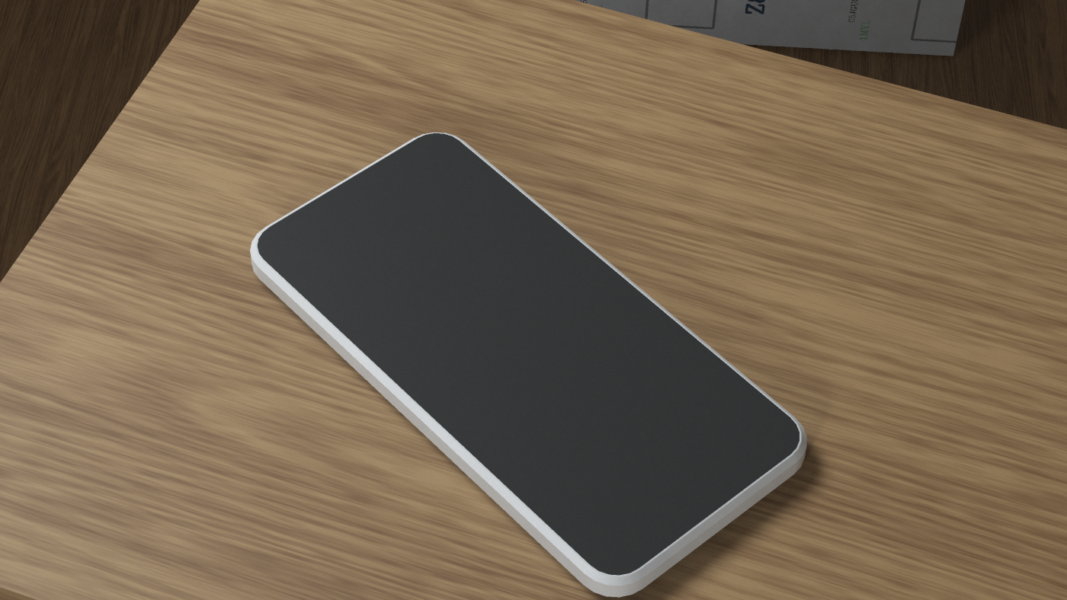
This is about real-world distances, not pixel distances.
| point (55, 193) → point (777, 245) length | 2.14 meters. |
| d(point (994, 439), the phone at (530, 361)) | 0.12 meters. |
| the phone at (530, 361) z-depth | 0.58 meters. |
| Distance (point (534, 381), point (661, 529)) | 0.06 meters. |
